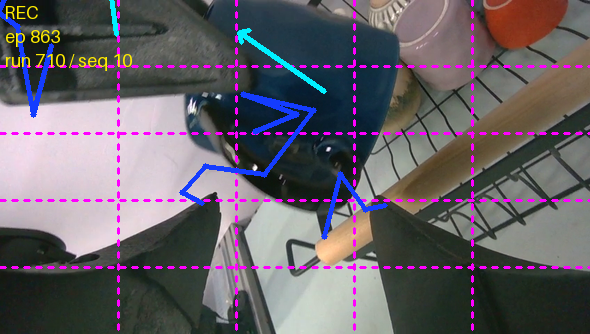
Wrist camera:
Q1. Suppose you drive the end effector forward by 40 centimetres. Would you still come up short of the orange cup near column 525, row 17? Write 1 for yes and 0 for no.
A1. 0

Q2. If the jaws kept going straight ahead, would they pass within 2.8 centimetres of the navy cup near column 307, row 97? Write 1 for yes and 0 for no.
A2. 0

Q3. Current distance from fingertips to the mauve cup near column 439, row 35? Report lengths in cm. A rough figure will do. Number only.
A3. 27

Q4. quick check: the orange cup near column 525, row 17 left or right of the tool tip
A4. right

